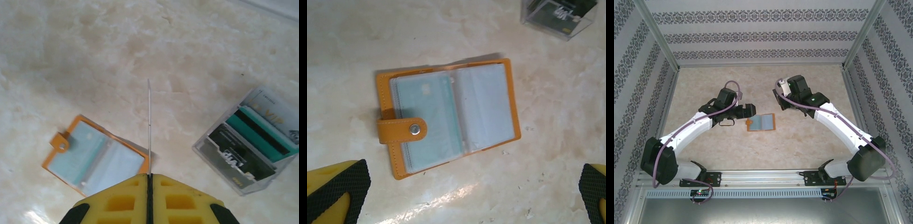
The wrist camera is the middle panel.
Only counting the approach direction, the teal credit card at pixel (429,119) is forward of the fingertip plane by 122 mm.
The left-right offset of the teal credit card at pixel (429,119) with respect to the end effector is 46 mm left.
